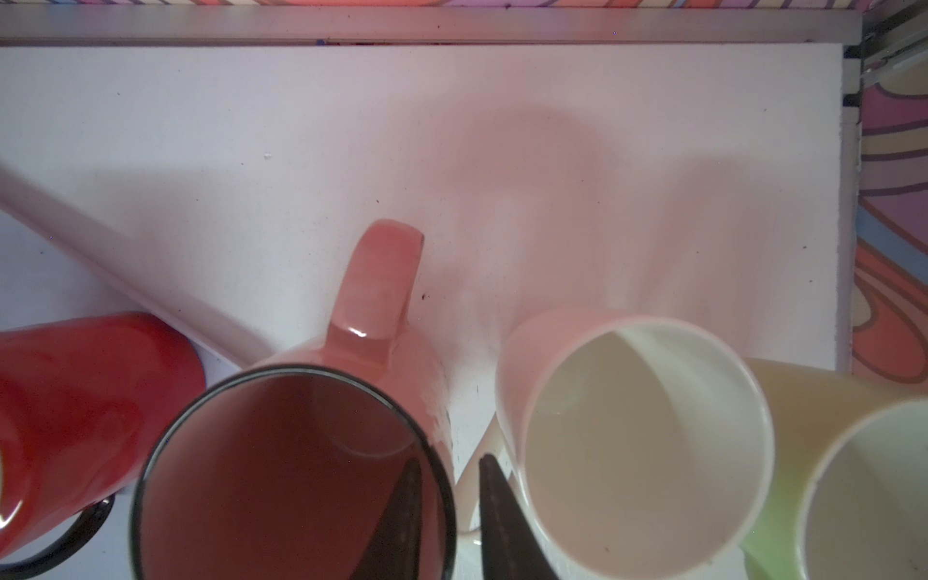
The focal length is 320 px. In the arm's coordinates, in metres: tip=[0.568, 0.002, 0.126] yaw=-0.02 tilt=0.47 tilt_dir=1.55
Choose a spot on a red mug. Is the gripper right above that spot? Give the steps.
Red mug: pixel (98, 379)
Where the gripper would land: (441, 474)
Offset right in the image ≈ -0.148 m
Offset up in the image ≈ 0.014 m
Image right, in the arm's axes = (cos(yaw), sin(yaw)) = (cos(-0.02), sin(-0.02)) = (1.000, -0.020)
Image up, in the arm's axes = (-sin(yaw), cos(yaw)) = (0.020, 1.000)
Move = offset right × image right + offset up × image up = -0.148 × (1.000, -0.020) + 0.014 × (0.020, 1.000) = (-0.148, 0.017) m
Target = tip + move = (0.568, 0.002) + (-0.148, 0.017) = (0.420, 0.019) m
Length of the move = √((-0.148)² + 0.017²) = 0.149 m
Lined up (within 0.02 m)? 0.149 ≥ 0.02, so no
